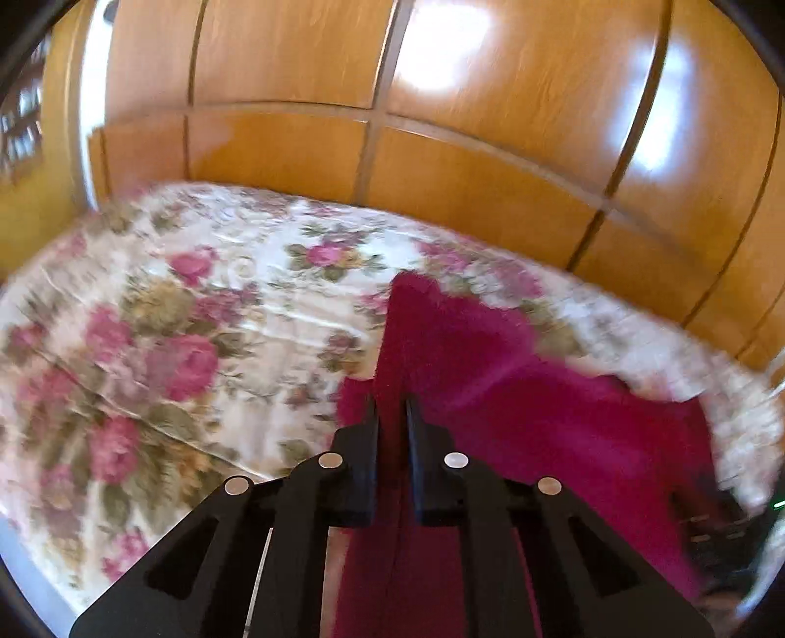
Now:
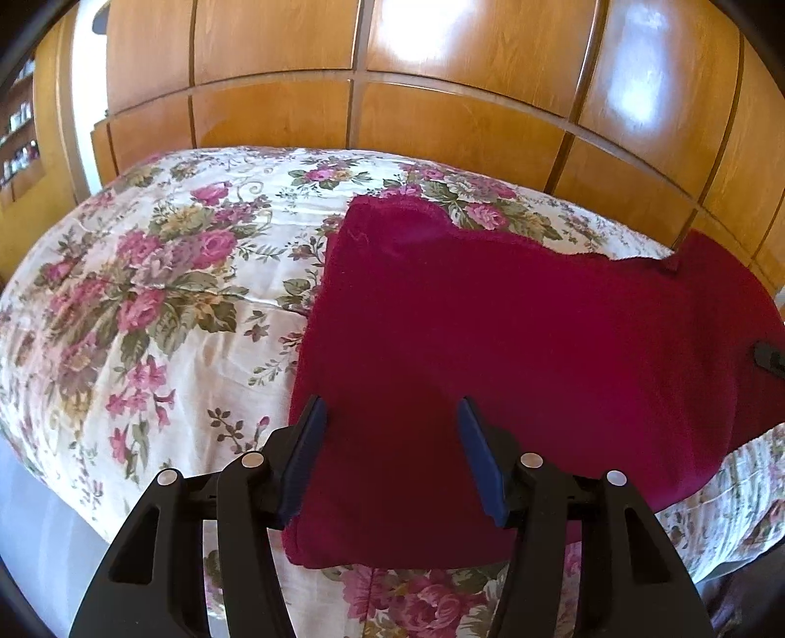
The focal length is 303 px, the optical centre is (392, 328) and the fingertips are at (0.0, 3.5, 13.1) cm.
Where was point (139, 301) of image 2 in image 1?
[111, 433]
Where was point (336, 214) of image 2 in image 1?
[343, 330]
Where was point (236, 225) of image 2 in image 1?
[220, 330]
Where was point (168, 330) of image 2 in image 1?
[151, 499]
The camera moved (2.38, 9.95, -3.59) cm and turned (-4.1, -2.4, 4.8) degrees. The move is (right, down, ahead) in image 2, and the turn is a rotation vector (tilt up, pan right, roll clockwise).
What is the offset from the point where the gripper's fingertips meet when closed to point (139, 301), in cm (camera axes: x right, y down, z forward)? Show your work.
Match in image 1: (111, 433)
Lens distortion: too large to triangulate
Estimated depth ≈ 18.0 cm
Right of the camera ≈ -20.4 cm
Down from the camera ≈ -2.2 cm
Offset = (right, down, depth) − fingertips = (-20.4, -2.2, 18.0) − (0.0, 3.5, 13.1) = (-20.4, -5.7, 4.9) cm
Between the fingers? no
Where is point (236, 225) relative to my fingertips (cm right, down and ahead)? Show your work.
Match in image 1: (220, 330)
Lens distortion: too large to triangulate
Estimated depth ≈ 25.7 cm
Right of the camera ≈ -15.3 cm
Down from the camera ≈ -10.2 cm
Offset = (right, down, depth) − fingertips = (-15.3, -10.2, 25.7) − (0.0, 3.5, 13.1) = (-15.3, -13.7, 12.6) cm
Between the fingers? no
